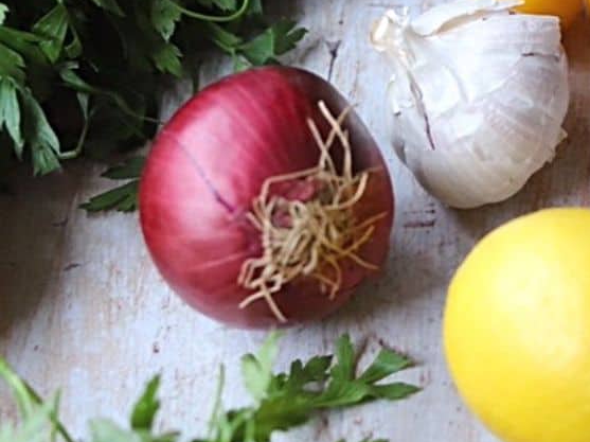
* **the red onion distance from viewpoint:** 78.8 centimetres.
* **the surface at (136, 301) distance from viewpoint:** 83.7 centimetres.
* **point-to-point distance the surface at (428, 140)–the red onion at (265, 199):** 5.8 centimetres.
